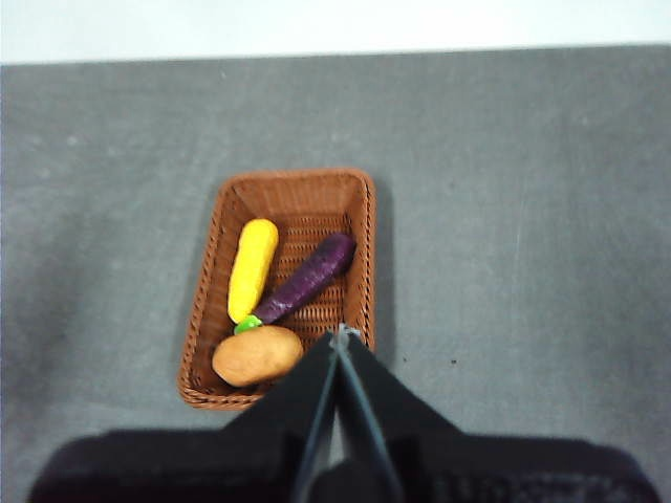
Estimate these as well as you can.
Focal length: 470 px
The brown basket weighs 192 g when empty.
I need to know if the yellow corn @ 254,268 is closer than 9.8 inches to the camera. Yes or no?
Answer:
No.
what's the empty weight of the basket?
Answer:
192 g
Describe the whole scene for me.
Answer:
A brown woven basket sits on a dark grey surface, holding a yellow corn-like item, a purple eggplant and an orange-brown rounded item. The dark gripper reaches in from the bottom edge of the frame. A white strip runs along the top, and the rest of the surface is mostly bare.
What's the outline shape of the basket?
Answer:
Rectangular with rounded corners
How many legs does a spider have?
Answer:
A spider has eight legs.
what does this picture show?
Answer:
A wrist camera view of a gripper near a brown basket with a few produce-like items in it, on a grey surface.
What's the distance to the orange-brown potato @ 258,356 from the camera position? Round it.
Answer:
Its depth is about 18 inches.
